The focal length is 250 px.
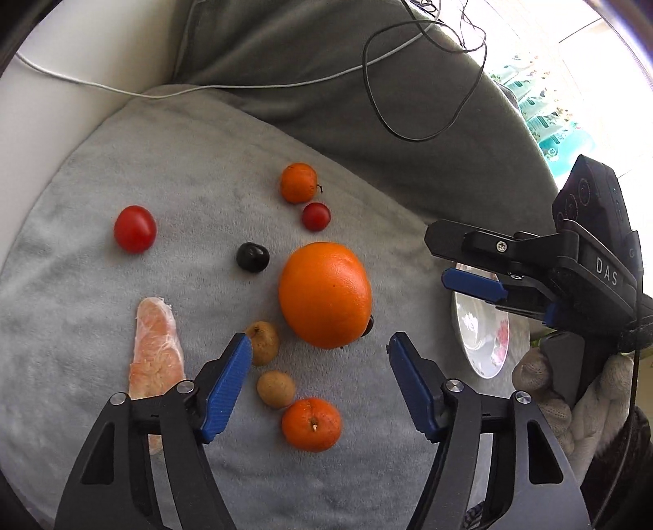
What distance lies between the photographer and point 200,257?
0.17 m

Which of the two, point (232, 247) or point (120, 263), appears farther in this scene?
point (232, 247)

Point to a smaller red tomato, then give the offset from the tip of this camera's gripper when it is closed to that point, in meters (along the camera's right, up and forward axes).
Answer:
(315, 215), offset (-0.005, 0.081, 0.078)

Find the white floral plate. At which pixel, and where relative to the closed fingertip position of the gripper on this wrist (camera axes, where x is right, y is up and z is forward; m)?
(477, 351), offset (0.212, -0.075, 0.150)

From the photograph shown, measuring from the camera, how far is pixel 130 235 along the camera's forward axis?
4.93 inches

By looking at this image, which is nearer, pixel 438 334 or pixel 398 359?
pixel 398 359

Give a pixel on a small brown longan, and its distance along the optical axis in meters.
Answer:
[276, 388], 0.147 meters

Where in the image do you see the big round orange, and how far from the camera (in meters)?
(324, 294), 0.149 meters

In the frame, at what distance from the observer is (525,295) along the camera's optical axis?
14.2cm

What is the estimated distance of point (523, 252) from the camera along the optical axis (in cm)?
7.9

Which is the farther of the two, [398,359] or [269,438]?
[269,438]

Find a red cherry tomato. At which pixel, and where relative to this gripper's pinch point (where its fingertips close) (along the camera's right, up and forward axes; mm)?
(136, 228), offset (-119, 62, -4)

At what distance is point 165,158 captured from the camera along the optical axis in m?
0.17

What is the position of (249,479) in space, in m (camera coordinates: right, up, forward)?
(-0.051, -0.145, 0.124)

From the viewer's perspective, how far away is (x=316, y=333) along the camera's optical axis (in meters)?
0.15

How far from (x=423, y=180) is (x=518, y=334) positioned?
1.287ft

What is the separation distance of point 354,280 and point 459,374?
0.734 feet

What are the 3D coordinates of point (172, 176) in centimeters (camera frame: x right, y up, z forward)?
(-12.1, 7.7, 16.7)

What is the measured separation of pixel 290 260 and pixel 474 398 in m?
0.14

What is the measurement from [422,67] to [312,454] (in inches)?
13.86

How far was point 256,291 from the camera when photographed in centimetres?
17.9

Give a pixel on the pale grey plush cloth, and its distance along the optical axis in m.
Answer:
(171, 162), 0.169 m

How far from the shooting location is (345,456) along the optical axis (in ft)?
0.54
